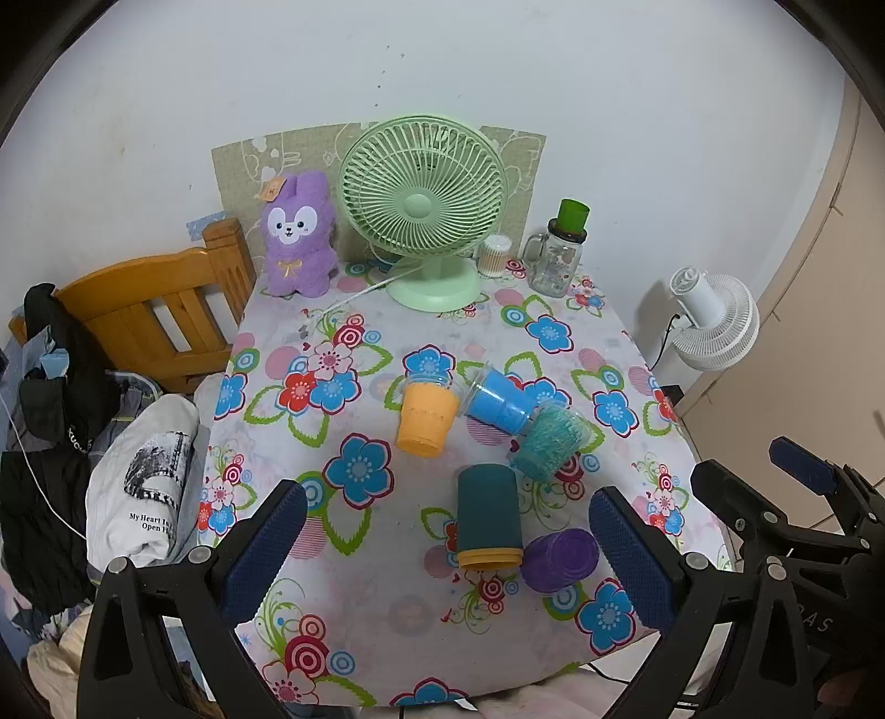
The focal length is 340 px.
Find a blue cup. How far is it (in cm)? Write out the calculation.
Location: (497, 402)
Opposite edges: (474, 388), (528, 419)
Apparent span = √((528 - 474)² + (419 - 388)²) = 62 px
Actual span ≈ 7.6 cm
Depth = focal length × actual span / apparent span = 340 × 7.6 / 62 = 41.7 cm
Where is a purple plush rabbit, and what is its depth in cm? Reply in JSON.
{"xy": [298, 234], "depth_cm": 48.4}
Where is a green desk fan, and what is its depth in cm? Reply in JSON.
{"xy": [423, 213], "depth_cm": 37.6}
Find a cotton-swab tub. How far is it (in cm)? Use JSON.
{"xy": [494, 255], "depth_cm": 60.5}
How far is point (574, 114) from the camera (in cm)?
44.2
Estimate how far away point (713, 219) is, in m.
0.640
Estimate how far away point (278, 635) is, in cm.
25.7
